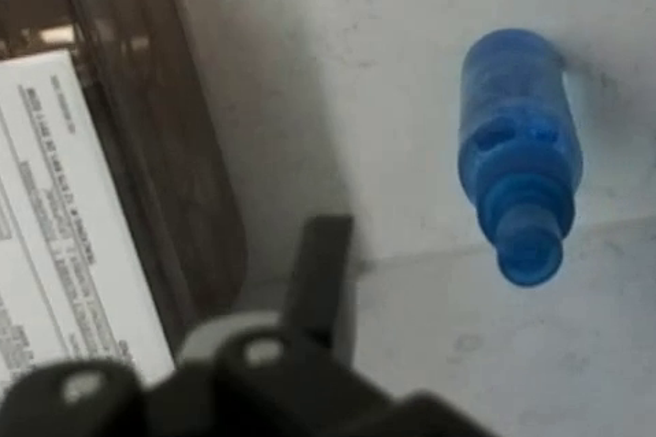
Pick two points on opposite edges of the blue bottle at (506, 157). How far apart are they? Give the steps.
Real span ≈ 2.9 cm
Edge pixels: (459, 157), (581, 157)
Span in pixels = 581 - 459 = 122 px
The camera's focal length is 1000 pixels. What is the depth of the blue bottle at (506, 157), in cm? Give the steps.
Distance from the camera = focal length × real span / span in pixels = 1000 × 2.9 / 122 = 23.8 cm
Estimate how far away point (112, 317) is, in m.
0.28
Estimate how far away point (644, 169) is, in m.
0.34
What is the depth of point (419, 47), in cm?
32.8
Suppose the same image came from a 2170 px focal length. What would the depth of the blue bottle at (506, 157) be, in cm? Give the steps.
Distance from the camera = focal length × real span / span in pixels = 2170 × 2.9 / 122 = 51.6 cm
